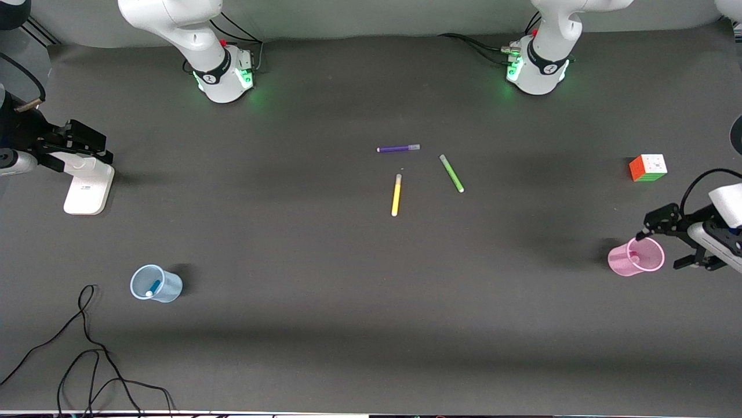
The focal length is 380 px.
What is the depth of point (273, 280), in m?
1.052
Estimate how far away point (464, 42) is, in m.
1.308
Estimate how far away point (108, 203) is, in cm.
115.9
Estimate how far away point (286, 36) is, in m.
1.349
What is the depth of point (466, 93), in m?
1.239
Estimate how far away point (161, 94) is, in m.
1.293
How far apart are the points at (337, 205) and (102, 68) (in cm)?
101.1
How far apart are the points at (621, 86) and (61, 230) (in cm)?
180.1
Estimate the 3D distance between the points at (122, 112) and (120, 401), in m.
0.891
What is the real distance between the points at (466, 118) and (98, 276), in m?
1.193
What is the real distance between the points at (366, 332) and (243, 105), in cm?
83.2
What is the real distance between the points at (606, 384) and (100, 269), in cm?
138.5
